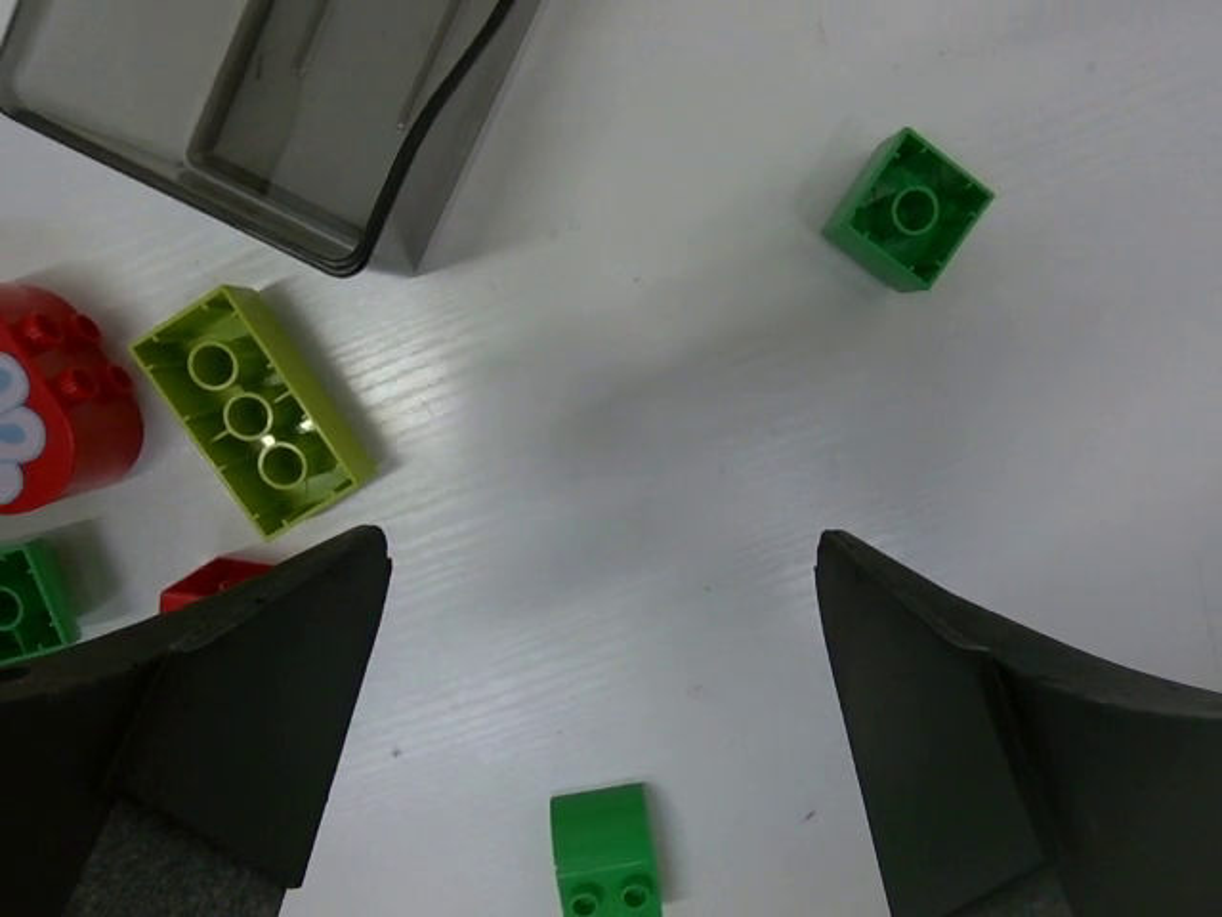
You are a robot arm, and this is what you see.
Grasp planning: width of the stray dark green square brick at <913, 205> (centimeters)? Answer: About 3.4cm
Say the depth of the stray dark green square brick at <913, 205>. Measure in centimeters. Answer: About 20.9cm
